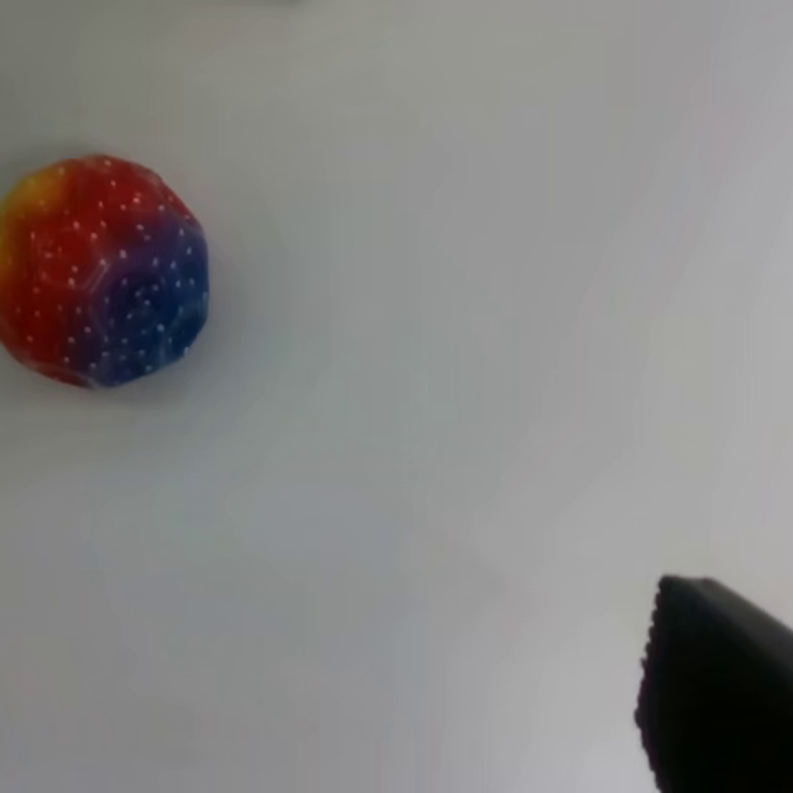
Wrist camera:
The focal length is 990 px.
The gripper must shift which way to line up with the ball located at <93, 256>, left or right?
My answer: left.

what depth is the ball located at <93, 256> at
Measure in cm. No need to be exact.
I'd say 27 centimeters.

